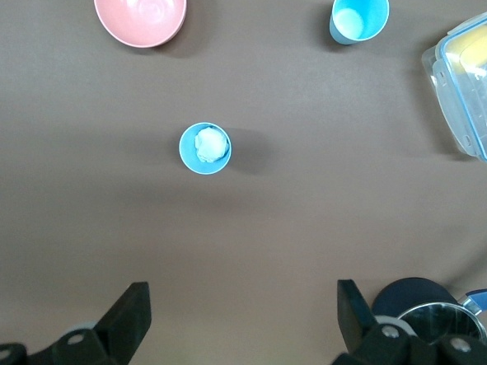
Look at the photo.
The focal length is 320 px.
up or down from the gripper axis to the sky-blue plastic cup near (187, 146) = up
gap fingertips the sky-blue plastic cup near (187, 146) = 37 centimetres
